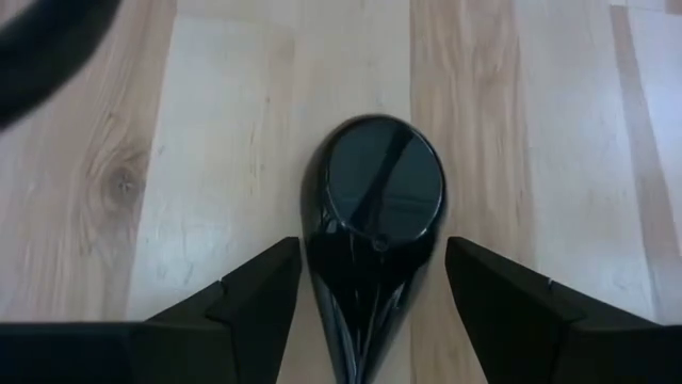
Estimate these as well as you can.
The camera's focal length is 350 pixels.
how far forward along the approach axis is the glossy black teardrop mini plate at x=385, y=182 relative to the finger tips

0.5cm

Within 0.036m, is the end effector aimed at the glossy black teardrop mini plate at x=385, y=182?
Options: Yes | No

Yes

